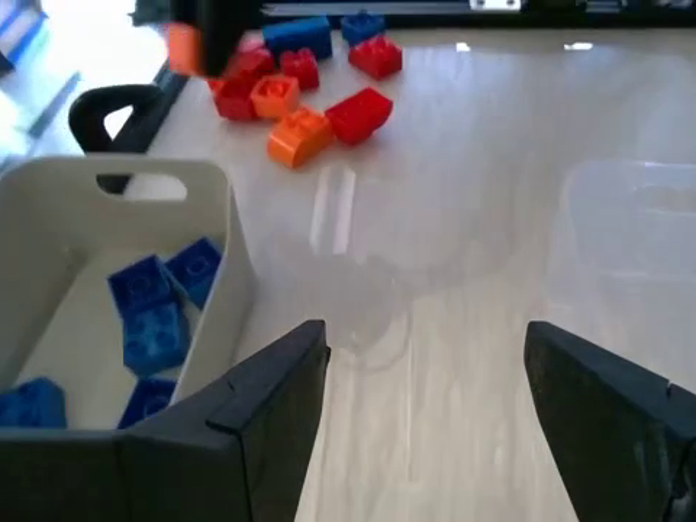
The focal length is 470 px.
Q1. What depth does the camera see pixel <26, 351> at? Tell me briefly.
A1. I'd estimate 28.8 cm.

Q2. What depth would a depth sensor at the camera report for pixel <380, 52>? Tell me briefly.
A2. Depth: 42.6 cm.

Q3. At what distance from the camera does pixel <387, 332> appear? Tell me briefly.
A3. Maybe 28.1 cm.

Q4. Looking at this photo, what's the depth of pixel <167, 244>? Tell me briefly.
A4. 32.0 cm or so.

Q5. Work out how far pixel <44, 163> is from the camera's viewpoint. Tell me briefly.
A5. Close to 27.9 cm.

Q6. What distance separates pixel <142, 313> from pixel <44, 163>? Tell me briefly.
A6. Estimated: 10.4 cm.

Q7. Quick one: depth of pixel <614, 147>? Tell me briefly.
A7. Maybe 35.8 cm.

